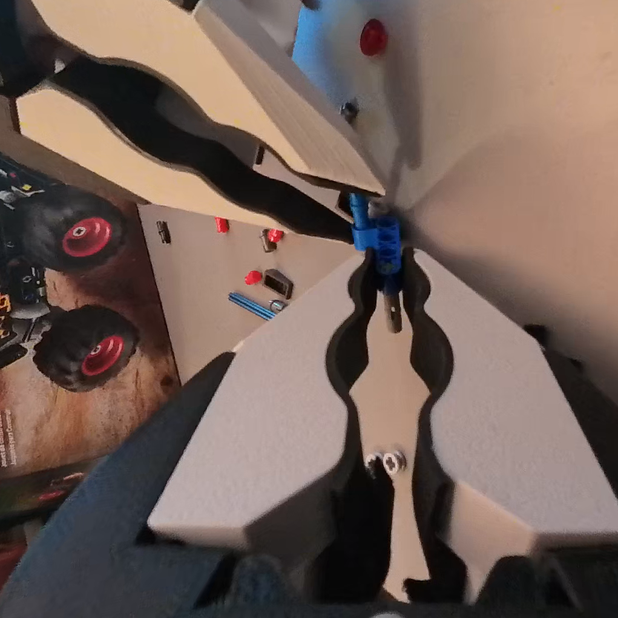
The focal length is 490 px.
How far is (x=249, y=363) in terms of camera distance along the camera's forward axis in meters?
0.095

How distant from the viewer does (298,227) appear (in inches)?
6.03

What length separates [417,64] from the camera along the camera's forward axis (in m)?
0.145

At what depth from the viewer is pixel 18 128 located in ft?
0.535

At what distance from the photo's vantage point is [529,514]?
0.200ft

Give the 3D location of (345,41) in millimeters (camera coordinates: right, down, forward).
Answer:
(15, -96, 173)

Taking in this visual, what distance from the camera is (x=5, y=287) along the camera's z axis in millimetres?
320

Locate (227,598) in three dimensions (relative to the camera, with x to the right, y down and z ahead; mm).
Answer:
(-9, 35, 62)

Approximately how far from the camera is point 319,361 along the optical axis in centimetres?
9.3

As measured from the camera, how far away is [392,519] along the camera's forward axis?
0.168 metres

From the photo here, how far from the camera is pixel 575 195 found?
105 mm
